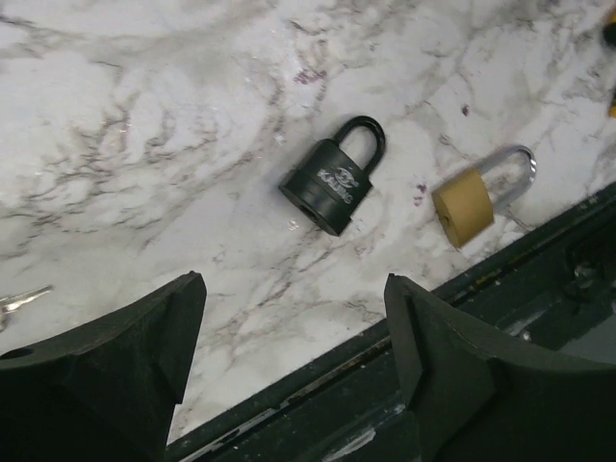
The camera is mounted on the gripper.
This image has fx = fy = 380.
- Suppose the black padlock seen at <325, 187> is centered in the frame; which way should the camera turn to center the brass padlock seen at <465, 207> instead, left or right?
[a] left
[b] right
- [b]
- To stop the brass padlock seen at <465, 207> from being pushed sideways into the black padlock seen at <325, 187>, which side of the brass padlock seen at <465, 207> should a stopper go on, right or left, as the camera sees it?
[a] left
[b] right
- [a]
